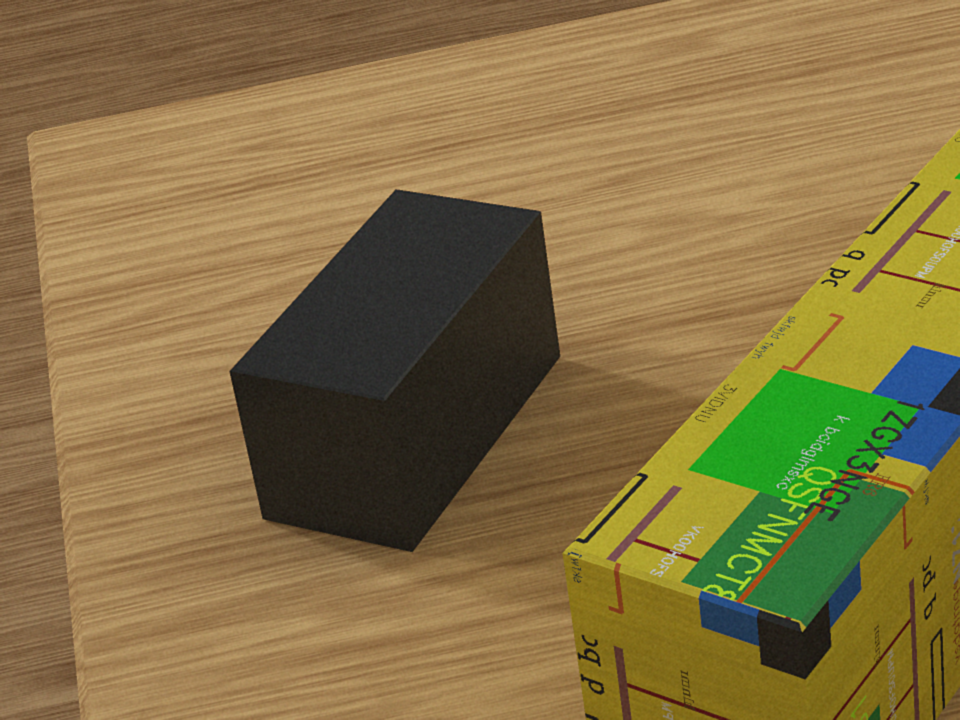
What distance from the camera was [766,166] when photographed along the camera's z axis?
52.7 centimetres

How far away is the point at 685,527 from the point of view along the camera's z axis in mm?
356

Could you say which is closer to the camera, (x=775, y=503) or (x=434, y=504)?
(x=775, y=503)

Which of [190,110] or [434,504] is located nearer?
[434,504]

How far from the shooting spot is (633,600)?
35.3 cm

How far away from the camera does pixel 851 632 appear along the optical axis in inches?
13.81

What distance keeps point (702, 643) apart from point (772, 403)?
0.147 feet

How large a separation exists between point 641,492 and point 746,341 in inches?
4.63

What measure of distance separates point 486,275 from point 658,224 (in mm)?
78

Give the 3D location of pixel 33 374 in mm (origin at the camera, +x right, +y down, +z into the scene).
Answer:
(-391, 13, 2228)

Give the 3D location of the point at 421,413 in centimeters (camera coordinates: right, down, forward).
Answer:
(-1.0, 0.9, 43.1)

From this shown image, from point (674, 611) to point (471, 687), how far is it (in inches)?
2.63

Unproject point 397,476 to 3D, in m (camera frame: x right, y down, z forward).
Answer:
(-0.014, 0.020, 0.428)

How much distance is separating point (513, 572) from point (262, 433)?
4.9cm

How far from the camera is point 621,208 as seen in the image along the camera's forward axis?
1.709ft

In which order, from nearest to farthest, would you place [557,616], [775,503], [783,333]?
1. [775,503]
2. [783,333]
3. [557,616]

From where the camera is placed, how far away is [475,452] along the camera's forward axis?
0.453 meters

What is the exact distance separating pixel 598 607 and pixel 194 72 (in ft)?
7.700

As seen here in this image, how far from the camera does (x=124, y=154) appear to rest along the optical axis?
567 millimetres

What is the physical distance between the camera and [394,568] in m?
0.434

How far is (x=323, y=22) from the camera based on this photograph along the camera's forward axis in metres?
2.716

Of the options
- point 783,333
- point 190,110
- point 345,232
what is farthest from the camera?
point 190,110
